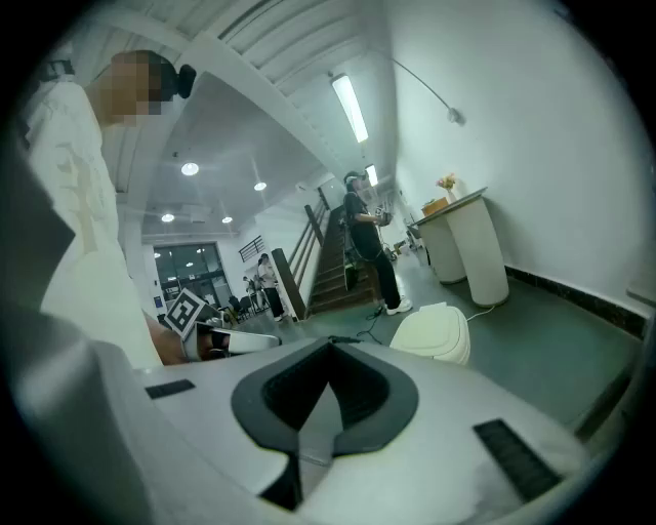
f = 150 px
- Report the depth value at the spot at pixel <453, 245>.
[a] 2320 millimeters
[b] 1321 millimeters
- [b]
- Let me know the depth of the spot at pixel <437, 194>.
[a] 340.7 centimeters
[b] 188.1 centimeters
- [b]
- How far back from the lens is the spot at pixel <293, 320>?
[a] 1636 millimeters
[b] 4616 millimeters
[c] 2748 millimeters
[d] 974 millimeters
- [c]
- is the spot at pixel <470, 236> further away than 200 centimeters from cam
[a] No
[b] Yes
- [a]
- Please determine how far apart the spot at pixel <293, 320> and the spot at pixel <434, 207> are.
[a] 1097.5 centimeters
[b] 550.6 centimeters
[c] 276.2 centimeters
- [c]
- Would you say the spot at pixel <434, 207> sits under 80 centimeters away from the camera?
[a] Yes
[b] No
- [b]
